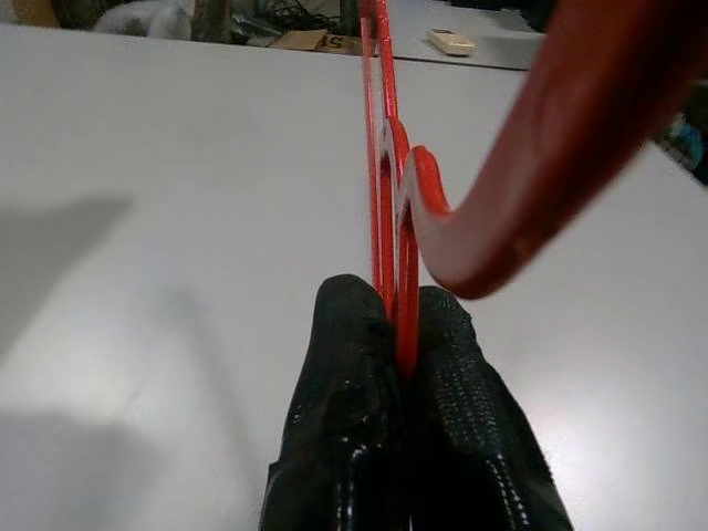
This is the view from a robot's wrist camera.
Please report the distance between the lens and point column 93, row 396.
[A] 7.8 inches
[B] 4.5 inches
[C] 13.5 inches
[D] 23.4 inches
A
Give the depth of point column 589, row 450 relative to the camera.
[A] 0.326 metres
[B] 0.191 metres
B
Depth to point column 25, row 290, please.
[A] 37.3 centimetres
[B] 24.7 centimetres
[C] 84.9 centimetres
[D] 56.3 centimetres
B
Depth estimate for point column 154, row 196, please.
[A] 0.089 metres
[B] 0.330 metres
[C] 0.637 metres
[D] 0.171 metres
B
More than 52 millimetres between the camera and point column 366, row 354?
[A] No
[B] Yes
B
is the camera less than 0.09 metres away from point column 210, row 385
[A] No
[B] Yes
A
